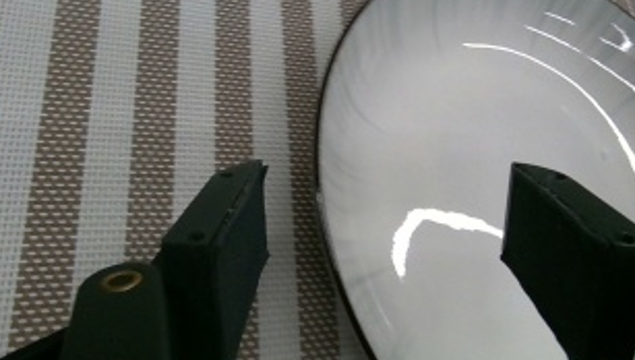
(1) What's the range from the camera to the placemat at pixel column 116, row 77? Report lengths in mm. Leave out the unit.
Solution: 133
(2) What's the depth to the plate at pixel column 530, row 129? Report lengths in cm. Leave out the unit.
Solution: 17.0
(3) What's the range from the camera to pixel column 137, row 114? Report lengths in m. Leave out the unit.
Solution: 0.131
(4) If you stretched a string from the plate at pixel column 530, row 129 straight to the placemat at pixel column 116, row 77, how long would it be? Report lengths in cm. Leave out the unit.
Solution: 14.6
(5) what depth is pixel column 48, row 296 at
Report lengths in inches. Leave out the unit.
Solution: 4.4
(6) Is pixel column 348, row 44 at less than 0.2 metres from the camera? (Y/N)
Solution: Y
